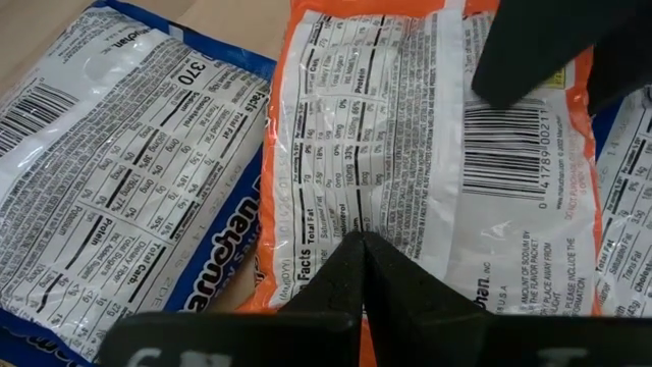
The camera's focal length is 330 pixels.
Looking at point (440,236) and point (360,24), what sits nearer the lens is point (440,236).
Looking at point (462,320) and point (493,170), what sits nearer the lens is point (462,320).
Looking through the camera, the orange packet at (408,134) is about 110 mm away.
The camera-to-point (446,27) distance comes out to 122 mm.
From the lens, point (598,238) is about 100 mm away.
